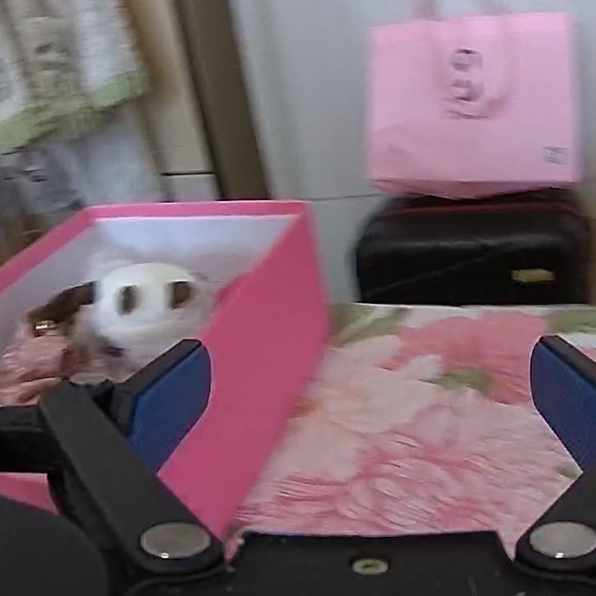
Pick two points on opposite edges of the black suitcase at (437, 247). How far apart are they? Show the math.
Real size ≈ 35.4 cm
Edges: (353, 249), (592, 246)
Apparent size = sqrt((592 - 353)^2 + (249 - 246)^2) = 239 px
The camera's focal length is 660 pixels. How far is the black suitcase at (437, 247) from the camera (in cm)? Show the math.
Depth = focal length * real size / apparent size = 660 * 35.4 / 239 = 97.8 cm
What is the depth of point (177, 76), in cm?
130.5
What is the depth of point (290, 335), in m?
0.42
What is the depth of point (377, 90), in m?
1.01
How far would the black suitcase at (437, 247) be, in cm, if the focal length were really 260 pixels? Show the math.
Depth = focal length * real size / apparent size = 260 * 35.4 / 239 = 38.5 cm
